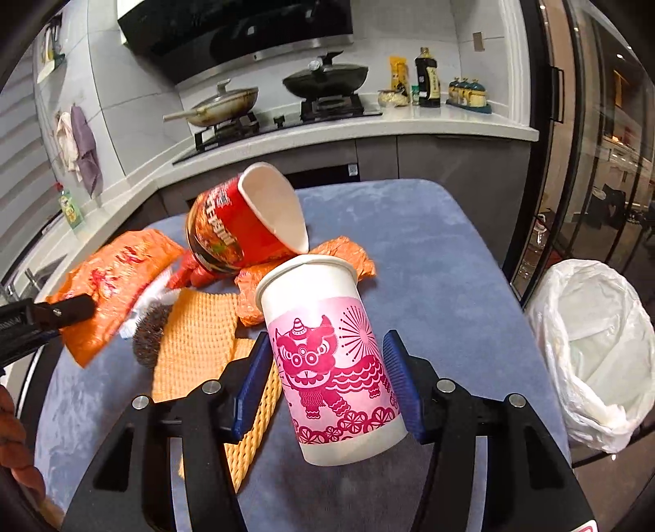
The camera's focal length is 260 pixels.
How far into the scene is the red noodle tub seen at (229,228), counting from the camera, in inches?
roughly 8.4 inches
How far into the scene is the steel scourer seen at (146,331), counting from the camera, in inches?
roughly 8.2 inches
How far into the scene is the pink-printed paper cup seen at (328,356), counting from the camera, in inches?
roughly 3.5 inches
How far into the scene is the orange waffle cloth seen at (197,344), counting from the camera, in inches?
roughly 7.5 inches
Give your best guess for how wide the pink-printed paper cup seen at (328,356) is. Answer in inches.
roughly 1.6 inches
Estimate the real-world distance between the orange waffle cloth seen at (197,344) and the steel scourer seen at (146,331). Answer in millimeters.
roughly 79 millimeters
